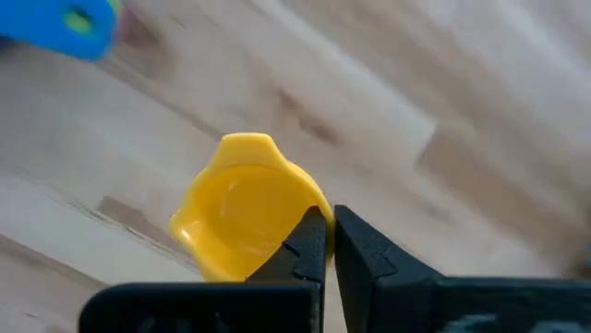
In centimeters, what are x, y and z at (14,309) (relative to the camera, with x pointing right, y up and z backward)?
(-19.3, -9.5, -20.0)

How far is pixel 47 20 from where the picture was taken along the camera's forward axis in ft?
0.401

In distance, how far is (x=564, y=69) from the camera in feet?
0.726

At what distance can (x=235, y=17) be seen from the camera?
0.186 meters

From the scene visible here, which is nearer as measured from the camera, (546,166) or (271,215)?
(271,215)

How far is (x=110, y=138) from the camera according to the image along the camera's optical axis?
18.9 centimetres

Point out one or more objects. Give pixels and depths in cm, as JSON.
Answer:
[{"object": "yellow measuring cup", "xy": [243, 205], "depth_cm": 11.5}]

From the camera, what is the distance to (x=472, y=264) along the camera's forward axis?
24.2cm

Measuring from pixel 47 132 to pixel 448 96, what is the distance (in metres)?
0.266

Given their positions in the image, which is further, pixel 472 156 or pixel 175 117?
pixel 472 156

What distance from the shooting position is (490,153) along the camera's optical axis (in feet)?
0.741

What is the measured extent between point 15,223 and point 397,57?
0.897 feet

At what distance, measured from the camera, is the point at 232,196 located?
114mm

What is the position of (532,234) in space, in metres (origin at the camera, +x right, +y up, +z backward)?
(0.191, -0.055, -0.244)

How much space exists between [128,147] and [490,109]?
255 mm

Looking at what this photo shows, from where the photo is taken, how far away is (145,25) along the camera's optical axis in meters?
0.180

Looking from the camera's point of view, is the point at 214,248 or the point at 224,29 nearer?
the point at 214,248

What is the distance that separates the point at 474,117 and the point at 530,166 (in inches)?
2.57
